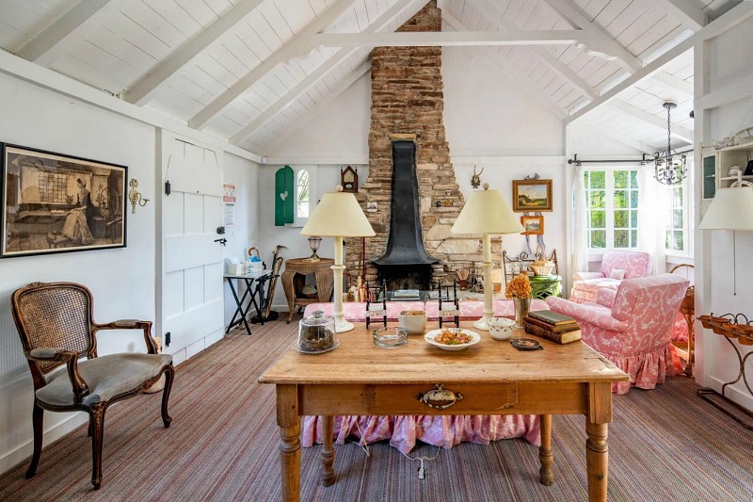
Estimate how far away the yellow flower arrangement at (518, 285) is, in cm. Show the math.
Edge pixels: (521, 272), (521, 299)
Actual span ≈ 13.2 cm
Apparent span = 299 − 272 = 27 px
Focal length ≈ 360 px
Depth = focal length × actual span ÷ apparent span = 360 × 13.2 ÷ 27 = 176.0 cm
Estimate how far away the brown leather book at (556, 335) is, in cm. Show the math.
Edge pixels: (525, 330), (581, 337)
Actual span ≈ 25.3 cm
Apparent span = √((581 − 525)² + (337 − 330)²) = 56 px
Depth = focal length × actual span ÷ apparent span = 360 × 25.3 ÷ 56 = 162.6 cm
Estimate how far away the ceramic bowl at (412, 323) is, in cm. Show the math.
Edge pixels: (398, 321), (426, 321)
Actual span ≈ 13.8 cm
Apparent span = 426 − 398 = 28 px
Depth = focal length × actual span ÷ apparent span = 360 × 13.8 ÷ 28 = 177.4 cm
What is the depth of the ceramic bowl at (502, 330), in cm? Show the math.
Edge pixels: (488, 326), (515, 326)
Actual span ≈ 12.1 cm
Apparent span = 515 − 488 = 27 px
Depth = focal length × actual span ÷ apparent span = 360 × 12.1 ÷ 27 = 161.3 cm
